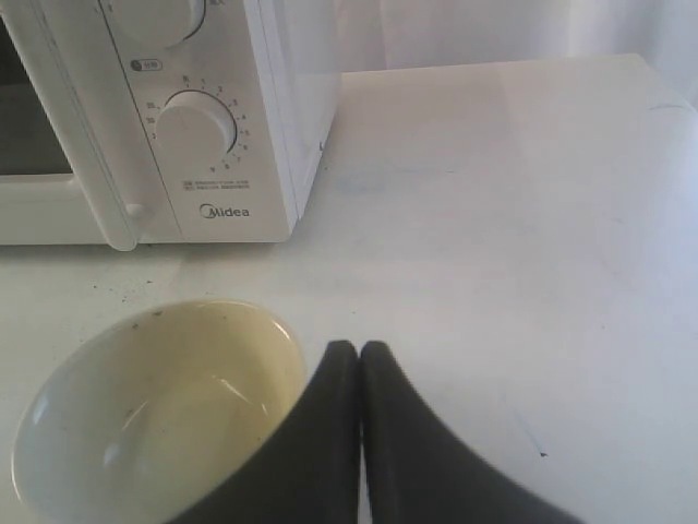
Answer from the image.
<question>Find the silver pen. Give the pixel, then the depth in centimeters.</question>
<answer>The camera can't see the silver pen from here.</answer>
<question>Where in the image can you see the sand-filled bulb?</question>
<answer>I can't spot any sand-filled bulb.</answer>
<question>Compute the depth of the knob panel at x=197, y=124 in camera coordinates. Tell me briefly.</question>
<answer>I'd say 31.9cm.</answer>
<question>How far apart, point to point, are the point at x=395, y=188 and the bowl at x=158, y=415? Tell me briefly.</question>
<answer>approx 26.3cm</answer>
